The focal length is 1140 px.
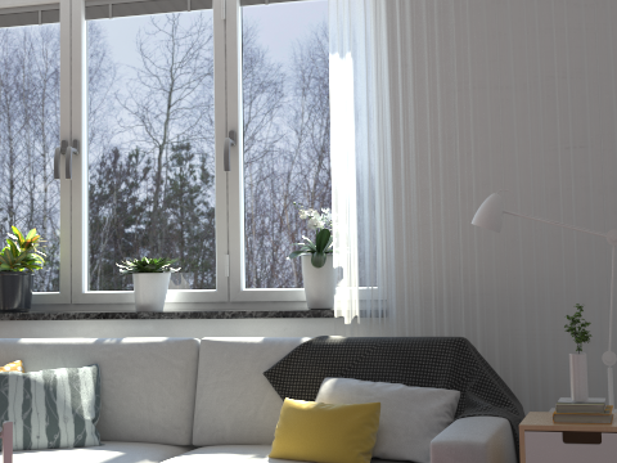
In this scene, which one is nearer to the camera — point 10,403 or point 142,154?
point 10,403

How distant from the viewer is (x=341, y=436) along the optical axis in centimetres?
373

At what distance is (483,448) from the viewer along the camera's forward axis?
3.31 m

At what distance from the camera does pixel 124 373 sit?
4441 mm

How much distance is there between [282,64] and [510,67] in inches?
43.0

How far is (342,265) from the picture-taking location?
14.9 ft

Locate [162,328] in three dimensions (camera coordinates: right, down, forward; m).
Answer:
(-0.61, 0.41, 4.82)

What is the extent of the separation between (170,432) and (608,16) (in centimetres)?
228

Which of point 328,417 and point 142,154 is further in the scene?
point 142,154

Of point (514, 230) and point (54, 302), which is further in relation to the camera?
point (54, 302)

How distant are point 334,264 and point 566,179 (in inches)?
37.9

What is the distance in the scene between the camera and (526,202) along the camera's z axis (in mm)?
4318

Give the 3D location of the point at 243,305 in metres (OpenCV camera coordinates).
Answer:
(-0.28, 0.32, 4.96)

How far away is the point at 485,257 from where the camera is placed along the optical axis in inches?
171

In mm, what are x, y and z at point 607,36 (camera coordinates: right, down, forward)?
(1121, -730, 4239)

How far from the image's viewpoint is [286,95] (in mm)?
4960

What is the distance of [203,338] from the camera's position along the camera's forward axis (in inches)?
175

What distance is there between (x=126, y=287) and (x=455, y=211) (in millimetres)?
1610

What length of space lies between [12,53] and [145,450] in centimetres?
216

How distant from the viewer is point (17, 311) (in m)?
5.05

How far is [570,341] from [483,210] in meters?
0.71

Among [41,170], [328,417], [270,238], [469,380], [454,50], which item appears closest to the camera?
[328,417]

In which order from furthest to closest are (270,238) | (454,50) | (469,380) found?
(270,238)
(454,50)
(469,380)
